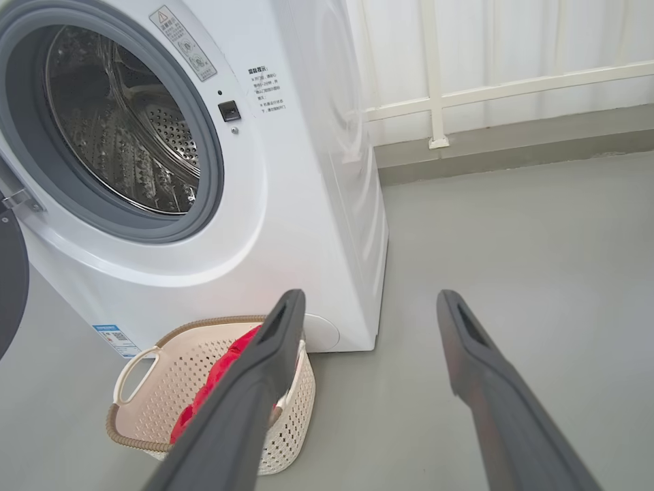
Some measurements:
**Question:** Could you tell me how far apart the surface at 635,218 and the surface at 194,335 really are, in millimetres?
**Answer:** Somewhere around 1048 mm.

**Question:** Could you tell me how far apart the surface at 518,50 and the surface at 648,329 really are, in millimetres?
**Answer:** Somewhere around 1020 mm.

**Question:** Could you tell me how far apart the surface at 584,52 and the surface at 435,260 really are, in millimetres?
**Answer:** Somewhere around 933 mm.

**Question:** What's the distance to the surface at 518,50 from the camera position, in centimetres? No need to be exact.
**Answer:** Looks like 112 cm.

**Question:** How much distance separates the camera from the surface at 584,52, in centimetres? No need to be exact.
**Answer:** That's 108 cm.

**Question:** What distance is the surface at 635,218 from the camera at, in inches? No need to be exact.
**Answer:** Roughly 30 in from the viewpoint.

